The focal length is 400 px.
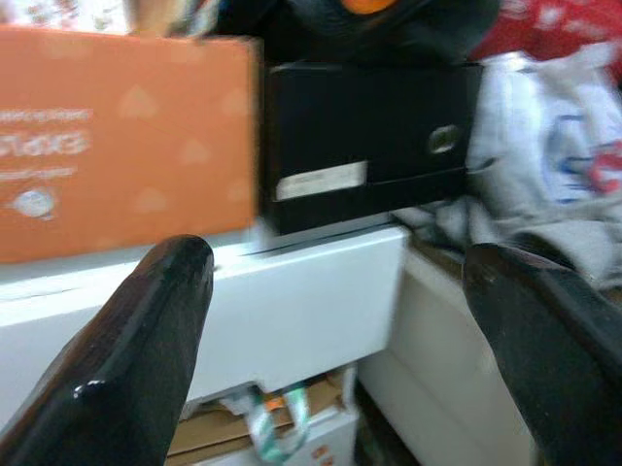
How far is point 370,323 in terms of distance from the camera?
1.406 feet

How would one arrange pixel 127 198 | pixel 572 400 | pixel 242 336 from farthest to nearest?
pixel 242 336, pixel 127 198, pixel 572 400

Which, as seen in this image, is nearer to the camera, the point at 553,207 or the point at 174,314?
the point at 174,314

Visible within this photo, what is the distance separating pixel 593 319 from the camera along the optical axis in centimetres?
6.4

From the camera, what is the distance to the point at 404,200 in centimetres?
35.1

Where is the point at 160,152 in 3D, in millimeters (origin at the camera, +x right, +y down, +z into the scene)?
(-103, -53, 263)

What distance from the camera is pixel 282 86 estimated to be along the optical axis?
26.2 centimetres

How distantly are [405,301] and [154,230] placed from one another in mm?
266

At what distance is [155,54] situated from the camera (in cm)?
23.8

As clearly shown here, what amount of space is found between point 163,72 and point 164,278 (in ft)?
0.698

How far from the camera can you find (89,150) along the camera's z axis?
24.5cm

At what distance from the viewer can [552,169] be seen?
0.425 metres

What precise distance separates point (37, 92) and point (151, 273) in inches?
8.40

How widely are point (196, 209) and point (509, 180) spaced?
1.038 ft

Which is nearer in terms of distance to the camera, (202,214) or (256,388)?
(202,214)

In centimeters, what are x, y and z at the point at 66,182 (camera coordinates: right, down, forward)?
(-15.6, -3.2, 24.7)

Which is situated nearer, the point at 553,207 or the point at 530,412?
the point at 530,412

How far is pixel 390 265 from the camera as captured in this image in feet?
1.304

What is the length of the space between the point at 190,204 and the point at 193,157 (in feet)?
0.113

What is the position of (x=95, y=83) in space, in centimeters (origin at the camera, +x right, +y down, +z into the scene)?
(-12.9, -8.8, 23.2)

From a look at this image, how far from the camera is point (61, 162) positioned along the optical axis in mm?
241

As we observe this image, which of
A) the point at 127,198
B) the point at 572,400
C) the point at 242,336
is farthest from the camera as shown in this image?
the point at 242,336

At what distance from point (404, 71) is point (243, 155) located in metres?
0.135
